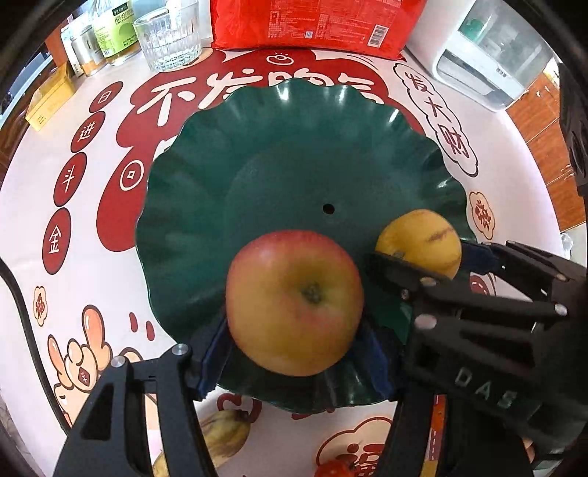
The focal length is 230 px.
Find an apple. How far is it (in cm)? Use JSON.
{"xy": [294, 292], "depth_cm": 8.0}
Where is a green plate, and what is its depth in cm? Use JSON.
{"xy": [284, 155], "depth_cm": 15.3}
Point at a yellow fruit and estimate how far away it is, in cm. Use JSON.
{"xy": [419, 237], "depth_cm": 10.6}
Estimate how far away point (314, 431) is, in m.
0.117
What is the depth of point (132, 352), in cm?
11.5
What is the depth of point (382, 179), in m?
0.158
